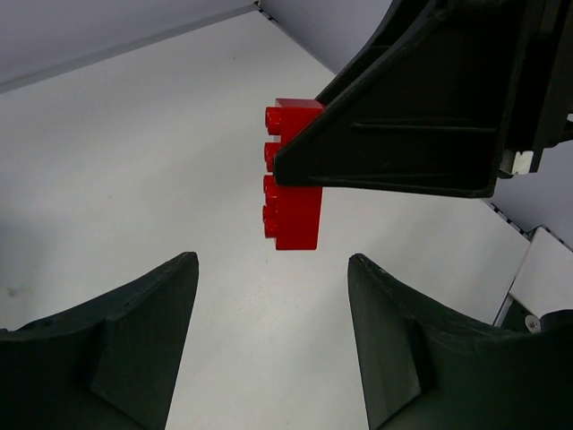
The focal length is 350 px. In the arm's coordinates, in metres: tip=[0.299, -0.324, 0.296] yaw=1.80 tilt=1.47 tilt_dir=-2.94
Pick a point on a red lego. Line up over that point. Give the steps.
Red lego: pixel (291, 210)
Going straight down, the gripper lands at: (204, 373)
Error right in the image ≈ 0.006 m
Error up in the image ≈ 0.020 m
Image right, in the arm's axes = (cos(yaw), sin(yaw)) = (cos(1.80), sin(1.80)) = (-0.227, 0.974)
Image up, in the arm's axes = (-sin(yaw), cos(yaw)) = (-0.974, -0.227)
Move = error right × image right + error up × image up = 0.006 × (-0.227, 0.974) + 0.020 × (-0.974, -0.227) = (-0.021, 0.001) m
Target = tip + move = (0.299, -0.324) + (-0.021, 0.001) = (0.278, -0.323) m
Distance to move = √((-0.021)² + 0.001²) = 0.021 m
Lined up already (within 0.02 m)? 0.021 ≥ 0.02, so no
